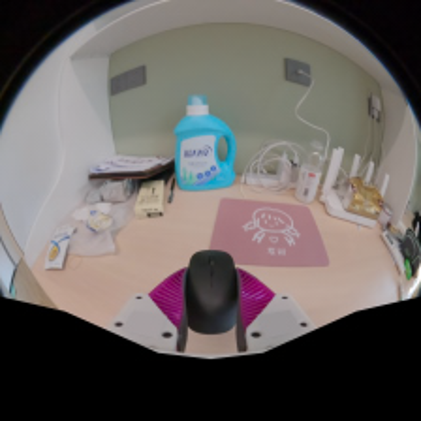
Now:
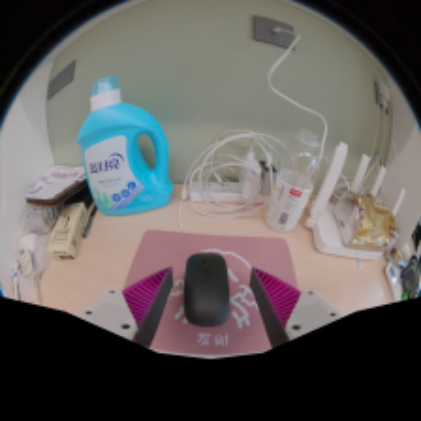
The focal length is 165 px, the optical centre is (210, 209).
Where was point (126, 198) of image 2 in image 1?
[207, 177]
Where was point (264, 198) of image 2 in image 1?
[293, 184]
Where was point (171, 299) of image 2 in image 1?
[248, 231]
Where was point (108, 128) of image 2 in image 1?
[204, 129]
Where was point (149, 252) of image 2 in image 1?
[227, 209]
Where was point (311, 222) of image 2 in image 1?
[323, 198]
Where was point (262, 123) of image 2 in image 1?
[290, 136]
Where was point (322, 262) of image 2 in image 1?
[332, 220]
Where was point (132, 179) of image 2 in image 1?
[214, 164]
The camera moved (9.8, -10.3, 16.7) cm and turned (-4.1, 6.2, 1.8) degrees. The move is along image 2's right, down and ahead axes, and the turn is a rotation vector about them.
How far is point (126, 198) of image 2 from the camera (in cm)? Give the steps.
In image 1: (207, 177)
Lens distortion: too large to triangulate
Depth by eye ≈ 28.7 cm
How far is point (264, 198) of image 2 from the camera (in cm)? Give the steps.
In image 1: (293, 184)
Lens distortion: too large to triangulate
Depth by eye ≈ 34.0 cm
